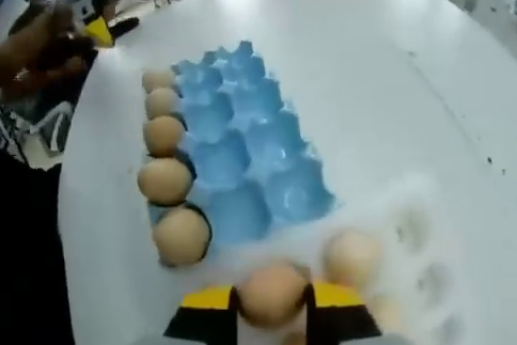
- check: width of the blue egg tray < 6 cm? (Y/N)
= N
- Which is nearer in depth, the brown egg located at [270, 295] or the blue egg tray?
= brown egg
